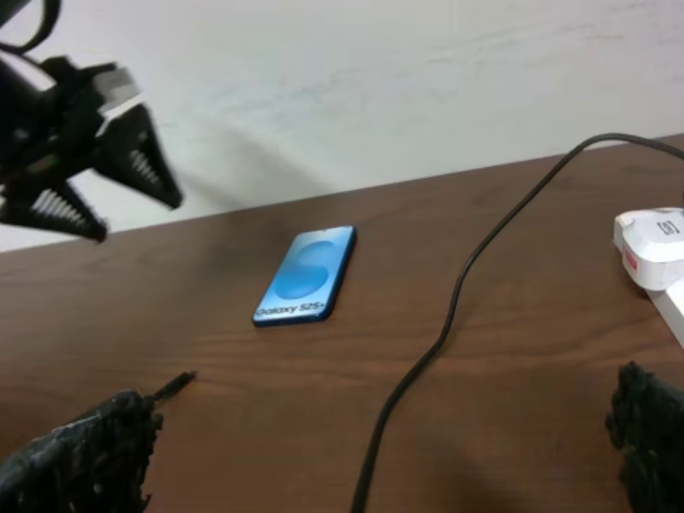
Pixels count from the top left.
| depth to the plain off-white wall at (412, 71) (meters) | 0.533 |
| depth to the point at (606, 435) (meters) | 0.242 |
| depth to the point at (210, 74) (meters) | 0.582 |
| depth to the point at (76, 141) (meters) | 0.307 |
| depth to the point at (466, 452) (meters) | 0.259 |
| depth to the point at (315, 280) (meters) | 0.442 |
